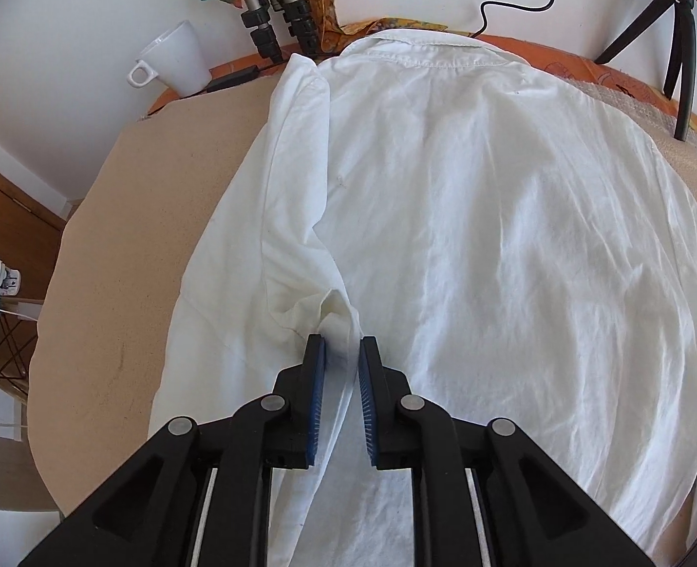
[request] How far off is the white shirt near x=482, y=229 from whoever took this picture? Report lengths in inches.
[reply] 5.4 inches.
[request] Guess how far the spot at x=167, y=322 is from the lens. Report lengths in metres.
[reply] I'd estimate 0.173 metres.
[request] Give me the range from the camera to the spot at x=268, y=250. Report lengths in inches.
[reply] Its depth is about 5.7 inches.
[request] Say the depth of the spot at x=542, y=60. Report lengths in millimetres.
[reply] The spot at x=542, y=60 sits about 192 millimetres away.
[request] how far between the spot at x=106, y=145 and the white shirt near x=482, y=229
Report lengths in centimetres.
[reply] I'd say 90.2 centimetres.
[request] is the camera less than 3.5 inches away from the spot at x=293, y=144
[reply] No.
